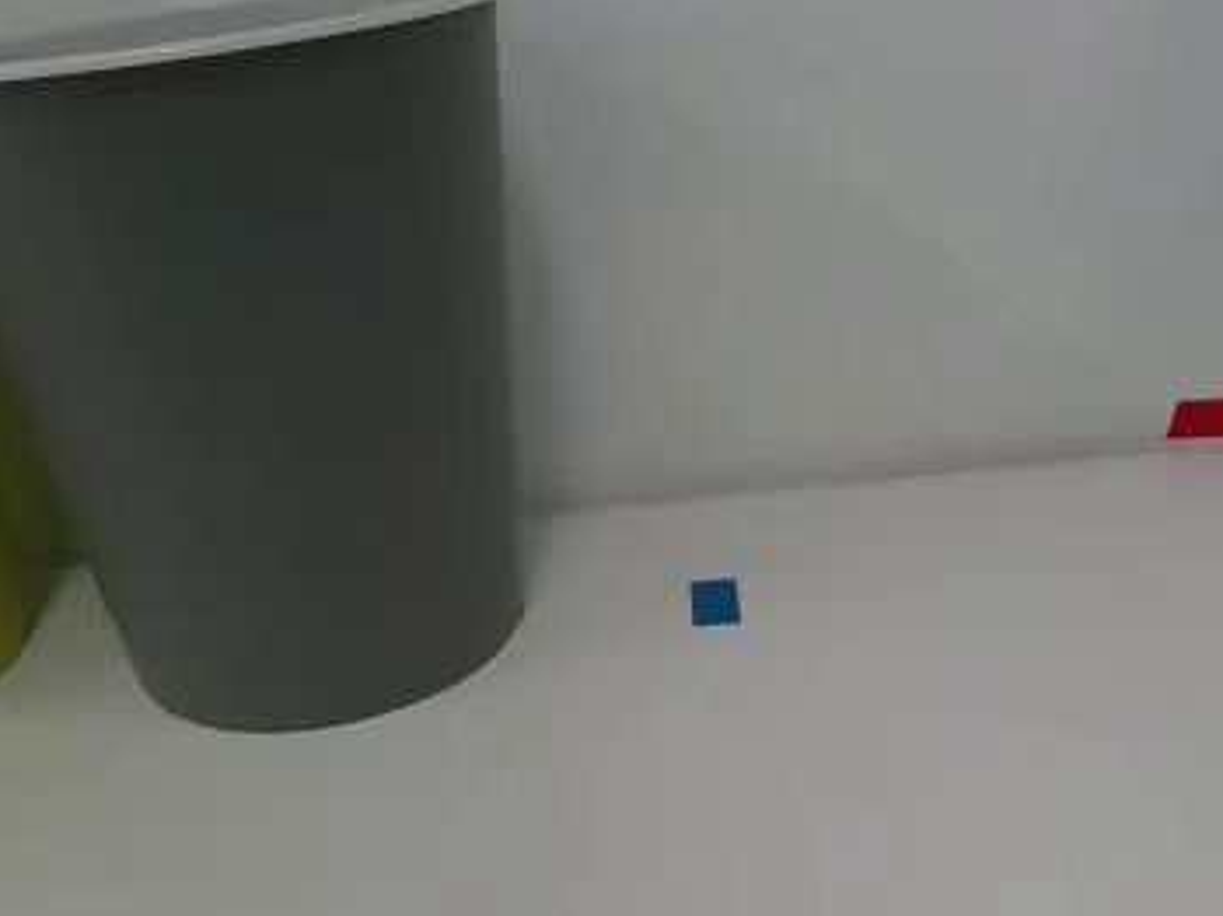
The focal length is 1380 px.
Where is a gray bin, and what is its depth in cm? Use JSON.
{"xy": [242, 351], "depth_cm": 43.1}
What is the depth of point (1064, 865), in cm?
38.0
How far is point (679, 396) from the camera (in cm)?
62.3
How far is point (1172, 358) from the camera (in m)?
0.593
